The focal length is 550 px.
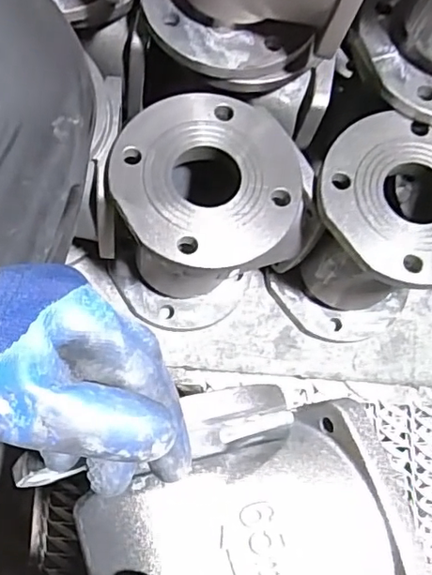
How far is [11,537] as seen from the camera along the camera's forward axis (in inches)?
22.09

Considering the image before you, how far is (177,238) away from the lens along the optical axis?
1.678 ft

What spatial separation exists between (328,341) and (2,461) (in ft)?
1.399

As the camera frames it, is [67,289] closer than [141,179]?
Yes

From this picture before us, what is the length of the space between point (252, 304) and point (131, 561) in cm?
46.7

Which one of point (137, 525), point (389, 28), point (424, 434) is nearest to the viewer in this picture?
point (137, 525)

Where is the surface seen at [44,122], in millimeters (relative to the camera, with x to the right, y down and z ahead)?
(-88, -82, 282)

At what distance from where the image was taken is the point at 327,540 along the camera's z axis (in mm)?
321

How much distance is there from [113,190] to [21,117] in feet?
0.814

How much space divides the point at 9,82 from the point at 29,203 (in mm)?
61

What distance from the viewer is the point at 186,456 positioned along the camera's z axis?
0.799 feet

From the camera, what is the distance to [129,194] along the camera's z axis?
0.520 metres

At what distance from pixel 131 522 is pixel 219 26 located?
475mm

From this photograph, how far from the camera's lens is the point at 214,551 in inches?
10.75

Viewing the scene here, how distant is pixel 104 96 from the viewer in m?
0.565

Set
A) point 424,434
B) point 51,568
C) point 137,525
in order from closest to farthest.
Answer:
point 137,525 < point 51,568 < point 424,434

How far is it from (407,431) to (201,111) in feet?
1.160

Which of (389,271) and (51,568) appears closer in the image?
(51,568)

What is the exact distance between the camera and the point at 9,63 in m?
0.263

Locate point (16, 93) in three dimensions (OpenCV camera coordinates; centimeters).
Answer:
(-9.6, -9.1, 26.7)

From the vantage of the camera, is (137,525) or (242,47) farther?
(242,47)

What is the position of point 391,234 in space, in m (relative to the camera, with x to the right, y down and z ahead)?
(0.157, -0.044, 0.549)

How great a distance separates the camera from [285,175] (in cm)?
55.1
